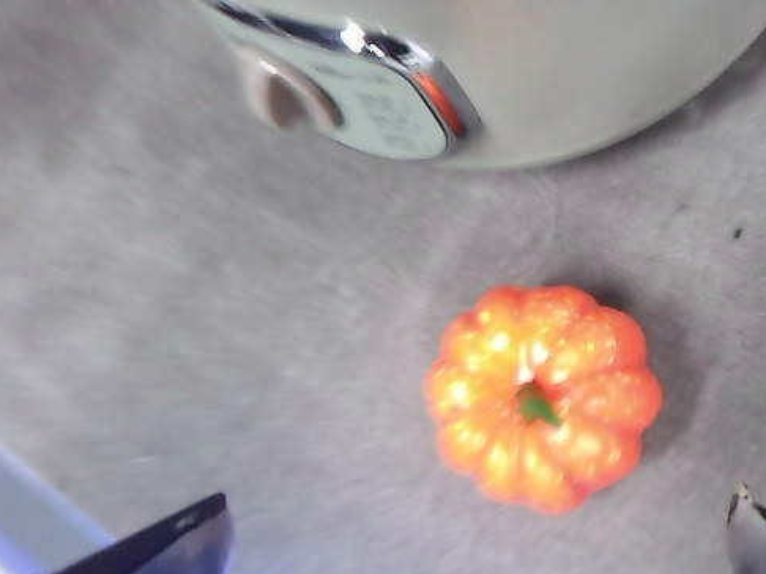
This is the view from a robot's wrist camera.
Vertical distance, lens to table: 11 in
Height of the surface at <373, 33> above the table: 5 in
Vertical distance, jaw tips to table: 6 in
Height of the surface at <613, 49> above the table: 3 in
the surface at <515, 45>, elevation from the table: 4 in
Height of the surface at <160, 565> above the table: 8 in
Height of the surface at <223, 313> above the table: 0 in
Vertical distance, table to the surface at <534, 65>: 4 in
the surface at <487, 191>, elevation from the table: 0 in
